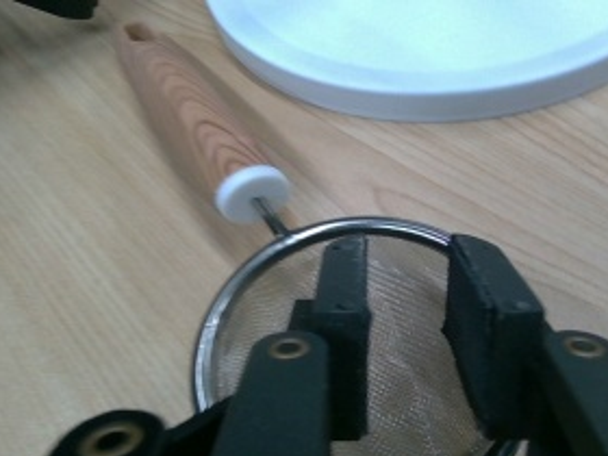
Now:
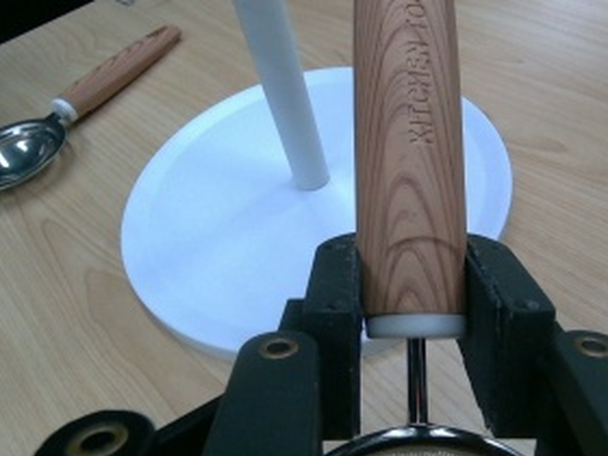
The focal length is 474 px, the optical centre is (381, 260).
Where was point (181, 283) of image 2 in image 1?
[291, 29]
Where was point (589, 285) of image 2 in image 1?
out of view
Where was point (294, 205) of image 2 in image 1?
out of view
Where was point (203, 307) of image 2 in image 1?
[326, 52]
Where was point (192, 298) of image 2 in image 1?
[309, 44]
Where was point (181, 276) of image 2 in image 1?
[290, 23]
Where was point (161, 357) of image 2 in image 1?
[274, 118]
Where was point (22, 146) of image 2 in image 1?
out of view
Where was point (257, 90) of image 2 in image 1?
out of view
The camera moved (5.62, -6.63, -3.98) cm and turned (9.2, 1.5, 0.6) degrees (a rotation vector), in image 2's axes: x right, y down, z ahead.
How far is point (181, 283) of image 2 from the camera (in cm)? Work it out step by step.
In image 1: (291, 29)
Lens distortion: small
With the camera's turn undone = (291, 29) rotated by (-9.2, -1.5, -0.6) degrees = (282, 117)
Disparity in y = 117 - 283 = -166 px
Pixels from centre = 117 - 260 = -143 px
Depth = (focal length × move down - pixels from centre × move ahead) / disparity = (474 × (-6.63) - (-143) × (-3.98)) / (-166) = (-3142.62 - 569.14) / (-166) = -3711.76 / (-166) = 22.4 cm
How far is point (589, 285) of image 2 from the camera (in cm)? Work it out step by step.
In image 1: out of view, so can't triangulate
Depth ≈ 20.9 cm
